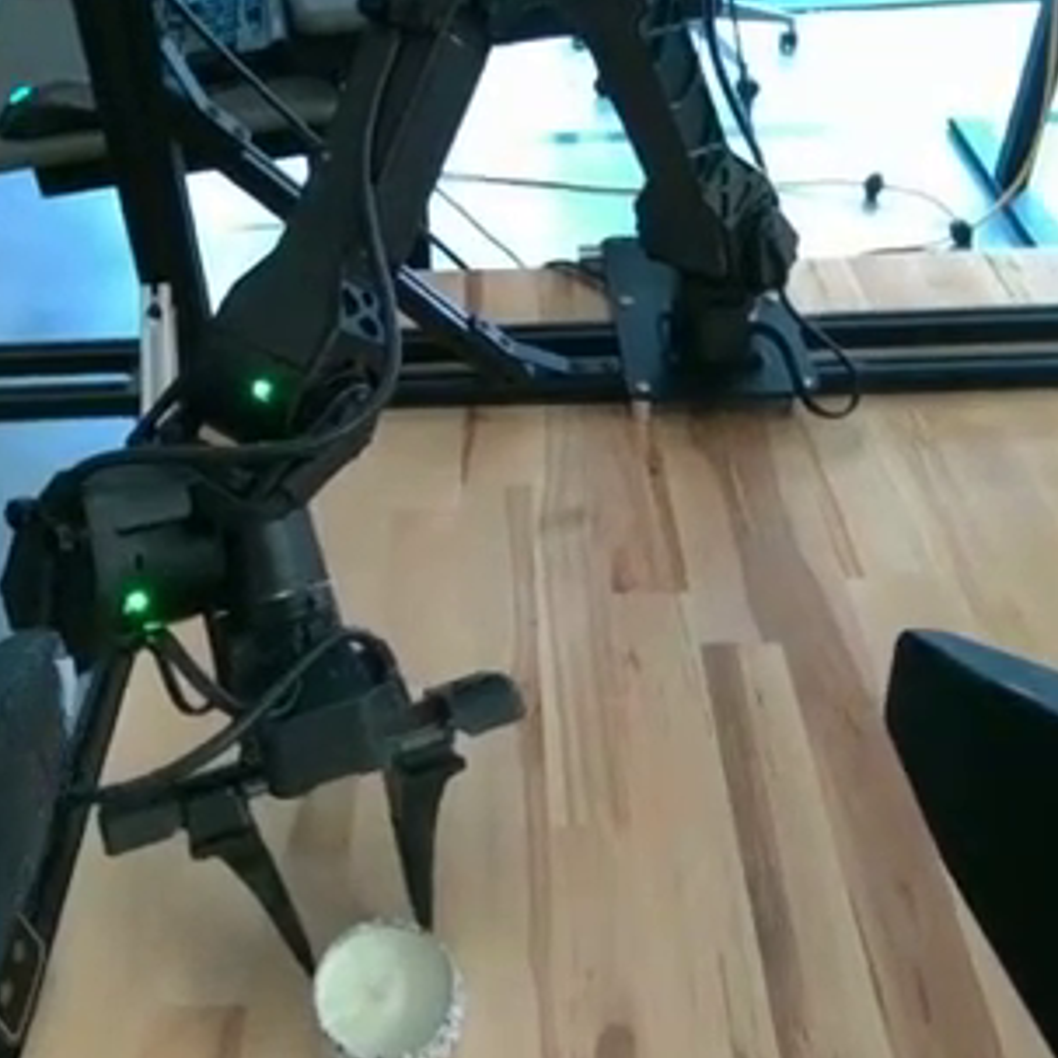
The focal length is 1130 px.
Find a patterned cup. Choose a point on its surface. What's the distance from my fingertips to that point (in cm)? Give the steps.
Where the fingertips would meet: pixel (504, 672), depth ≈ 10.9 cm
Patterned cup: pixel (385, 982), depth ≈ 46.6 cm
Forward = object depth - fingertip depth = 46.6 - 10.9 = 35.7 cm
Right of the fingertips ≈ -1.4 cm
Down from the fingertips ≈ 19.0 cm
Total distance = √(forward² + right² + down²) = √(35.7² + (-1.4)² + 19.0²) = 40.5 cm
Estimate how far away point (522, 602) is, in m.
0.660
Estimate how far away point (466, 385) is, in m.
0.809
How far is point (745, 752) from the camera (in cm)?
56.9
